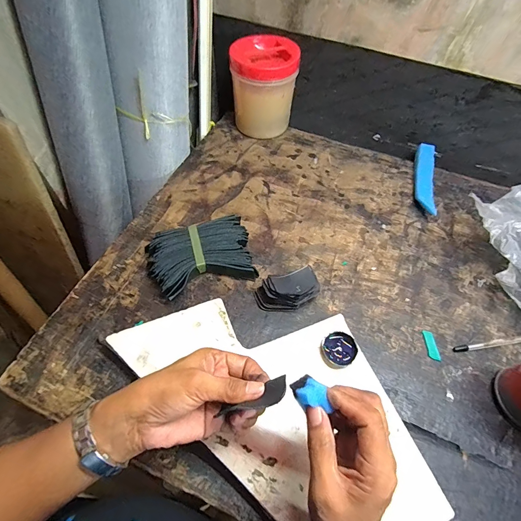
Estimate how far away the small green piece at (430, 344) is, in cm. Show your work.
Edges: (425, 330), (436, 361)
Physical span ≈ 4.2 cm
Span in pixels = sqrt((436 - 425)^2 + (361 - 330)^2) = 33 px
Focal length ≈ 330 px
Depth = focal length * physical span / span in pixels = 330 * 4.2 / 33 = 42.0 cm
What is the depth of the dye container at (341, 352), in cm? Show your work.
Edges: (320, 349), (358, 349)
Physical span ≈ 4.5 cm
Span in pixels = 358 - 320 = 38 px
Depth = focal length * physical span / span in pixels = 330 * 4.5 / 38 = 39.1 cm
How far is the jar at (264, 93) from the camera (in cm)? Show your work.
Edges: (264, 34), (264, 139)
Physical span ≈ 20.0 cm
Span in pixels = 139 - 34 = 105 px
Depth = focal length * physical span / span in pixels = 330 * 20.0 / 105 = 62.9 cm
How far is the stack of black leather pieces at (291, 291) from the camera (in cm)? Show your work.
Edges: (255, 298), (319, 283)
Physical span ≈ 8.9 cm
Span in pixels = sqrt((319 - 255)^2 + (298 - 283)^2) = 66 px
Depth = focal length * physical span / span in pixels = 330 * 8.9 / 66 = 44.5 cm
